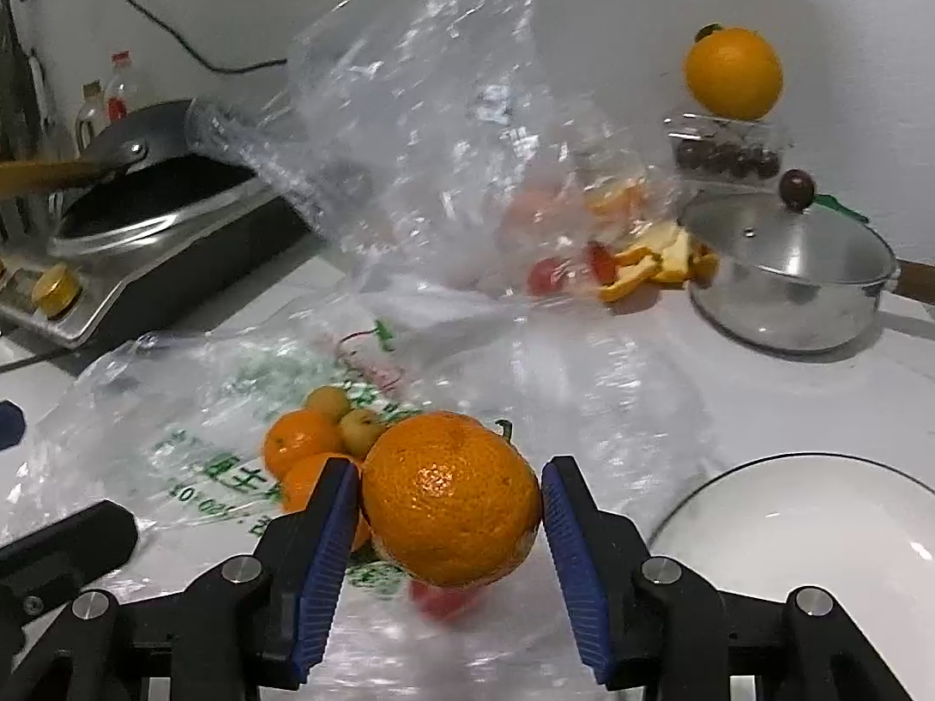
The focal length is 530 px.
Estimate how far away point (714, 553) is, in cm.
18.2
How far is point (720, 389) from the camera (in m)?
0.285
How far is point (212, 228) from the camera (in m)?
0.391
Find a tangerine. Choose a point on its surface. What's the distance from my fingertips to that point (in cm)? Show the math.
Where the fingertips would meet: at (453, 476), depth ≈ 12.9 cm
Tangerine: at (451, 510), depth ≈ 10.3 cm
Forward = object depth − fingertip depth = 10.3 − 12.9 = -2.6 cm
Right of the fingertips ≈ -0.1 cm
Down from the fingertips ≈ 0.0 cm
Straight-line distance = √(forward² + right² + down²) = √((-2.6)² + (-0.1)² + 0.0²) = 2.6 cm
